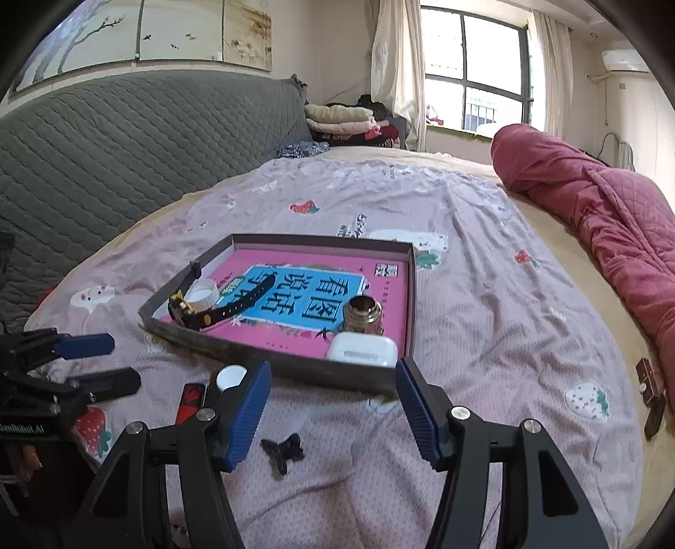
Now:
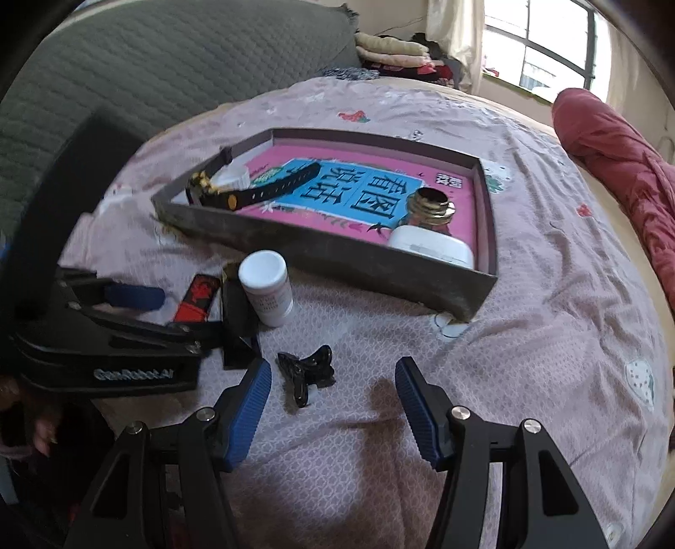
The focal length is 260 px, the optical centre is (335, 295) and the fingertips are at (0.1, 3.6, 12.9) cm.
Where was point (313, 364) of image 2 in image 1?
[287, 446]
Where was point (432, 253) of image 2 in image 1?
[362, 356]
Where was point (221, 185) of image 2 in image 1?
[195, 300]
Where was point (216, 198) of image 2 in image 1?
[194, 318]
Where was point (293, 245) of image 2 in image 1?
[259, 357]
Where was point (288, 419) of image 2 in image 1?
[275, 485]
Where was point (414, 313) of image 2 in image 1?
[354, 400]
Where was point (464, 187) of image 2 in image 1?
[399, 274]
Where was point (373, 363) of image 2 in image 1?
[327, 439]
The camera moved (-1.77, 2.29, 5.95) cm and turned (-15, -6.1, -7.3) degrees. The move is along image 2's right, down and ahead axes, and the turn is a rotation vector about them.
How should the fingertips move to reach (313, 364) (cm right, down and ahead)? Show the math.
Same point in image 1: (287, 446)
Lens distortion: too large to triangulate
Estimated depth ~ 13.1 cm
Right of the camera = (x - centre x) * depth / focal length = (313 - 335) * 13.1 / 260 = -1.1 cm
Down from the camera = (y - centre y) * depth / focal length = (364 - 295) * 13.1 / 260 = 3.5 cm
From the fingertips = (right, down, depth) - fingertips = (-1.1, 3.5, 13.1) - (0.1, 3.6, 12.9) = (-1.2, -0.1, 0.2) cm
Between the fingers? yes
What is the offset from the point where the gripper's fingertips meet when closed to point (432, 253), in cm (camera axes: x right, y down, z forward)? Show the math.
Same point in image 1: (362, 356)
Lens distortion: too large to triangulate
Estimated depth ~ 14.6 cm
Right of the camera ~ 5.8 cm
Down from the camera ~ -2.5 cm
From the fingertips = (right, down, depth) - fingertips = (5.8, -2.5, 14.6) - (0.1, 3.6, 12.9) = (5.7, -6.1, 1.7) cm
Between the fingers? no
